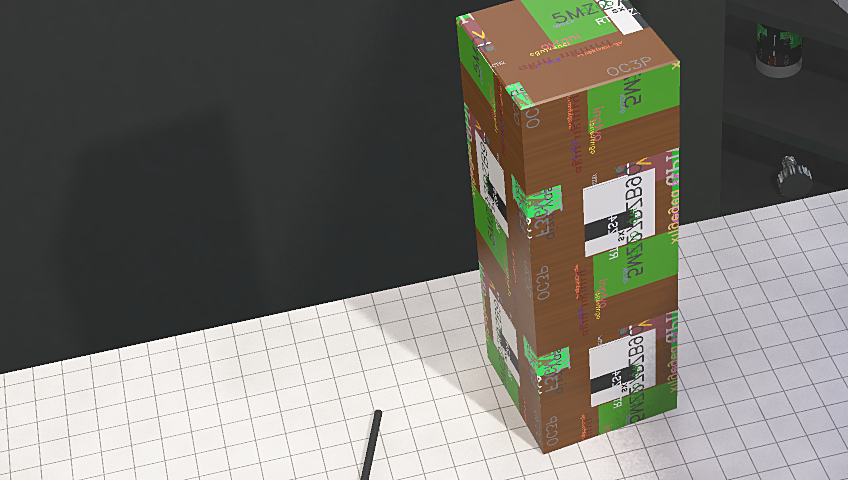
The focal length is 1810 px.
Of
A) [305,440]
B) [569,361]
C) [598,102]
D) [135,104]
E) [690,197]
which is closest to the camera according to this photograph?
[598,102]

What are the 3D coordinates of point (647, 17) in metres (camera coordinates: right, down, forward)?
(0.156, -0.155, 1.260)

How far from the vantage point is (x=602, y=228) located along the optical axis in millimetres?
754

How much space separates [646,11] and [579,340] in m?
0.514

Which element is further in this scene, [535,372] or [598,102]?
[535,372]

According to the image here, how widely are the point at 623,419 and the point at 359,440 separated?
0.124 meters

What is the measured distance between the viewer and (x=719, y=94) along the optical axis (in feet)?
4.331

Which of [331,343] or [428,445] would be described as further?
[331,343]

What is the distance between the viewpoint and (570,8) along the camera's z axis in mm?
743

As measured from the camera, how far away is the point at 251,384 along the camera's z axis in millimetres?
883

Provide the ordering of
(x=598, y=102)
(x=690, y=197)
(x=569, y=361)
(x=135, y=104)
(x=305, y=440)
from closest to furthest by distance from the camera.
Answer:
1. (x=598, y=102)
2. (x=569, y=361)
3. (x=305, y=440)
4. (x=135, y=104)
5. (x=690, y=197)

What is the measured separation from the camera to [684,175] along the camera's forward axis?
1365 mm

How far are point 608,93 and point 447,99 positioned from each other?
56.4cm

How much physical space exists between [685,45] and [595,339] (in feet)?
1.746

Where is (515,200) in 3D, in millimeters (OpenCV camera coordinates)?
(38, -16, 744)

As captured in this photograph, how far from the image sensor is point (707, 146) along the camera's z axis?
4.432 feet

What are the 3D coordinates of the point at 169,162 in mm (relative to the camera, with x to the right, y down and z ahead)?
(-176, -54, 1251)

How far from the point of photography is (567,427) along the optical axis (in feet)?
2.711

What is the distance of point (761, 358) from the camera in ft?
2.842

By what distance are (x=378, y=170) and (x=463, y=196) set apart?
0.238 feet

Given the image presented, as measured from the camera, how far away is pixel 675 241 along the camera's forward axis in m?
0.775

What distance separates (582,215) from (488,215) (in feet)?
0.204

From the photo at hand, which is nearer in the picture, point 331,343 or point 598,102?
point 598,102
